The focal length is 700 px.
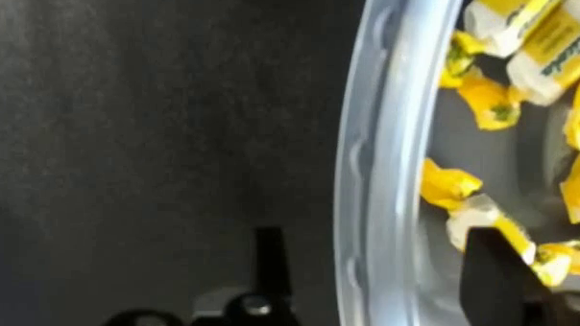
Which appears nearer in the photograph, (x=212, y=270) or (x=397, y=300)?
(x=397, y=300)

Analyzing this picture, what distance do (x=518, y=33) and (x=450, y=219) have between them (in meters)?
0.050

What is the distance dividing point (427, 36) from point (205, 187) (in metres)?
0.082

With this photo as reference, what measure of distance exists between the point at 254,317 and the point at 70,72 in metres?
0.094

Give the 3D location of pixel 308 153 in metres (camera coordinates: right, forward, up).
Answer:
(0.005, 0.192, 0.002)

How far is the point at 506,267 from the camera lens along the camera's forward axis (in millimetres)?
139

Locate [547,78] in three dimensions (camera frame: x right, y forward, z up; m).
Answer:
(0.060, 0.169, 0.019)

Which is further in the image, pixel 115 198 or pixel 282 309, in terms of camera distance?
pixel 115 198

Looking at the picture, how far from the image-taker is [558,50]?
166mm

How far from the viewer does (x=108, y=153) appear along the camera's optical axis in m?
0.187

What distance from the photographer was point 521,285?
132 millimetres

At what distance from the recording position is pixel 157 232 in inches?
7.61

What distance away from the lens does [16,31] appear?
6.98 inches

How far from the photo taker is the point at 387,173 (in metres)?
0.138

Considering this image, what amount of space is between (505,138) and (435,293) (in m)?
0.046

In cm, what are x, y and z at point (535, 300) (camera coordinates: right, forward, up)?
(4.3, 12.5, -2.4)

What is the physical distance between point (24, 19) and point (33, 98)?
0.020 metres

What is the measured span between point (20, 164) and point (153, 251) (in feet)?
0.140

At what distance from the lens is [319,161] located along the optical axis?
193mm

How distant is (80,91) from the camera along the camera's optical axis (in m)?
0.182
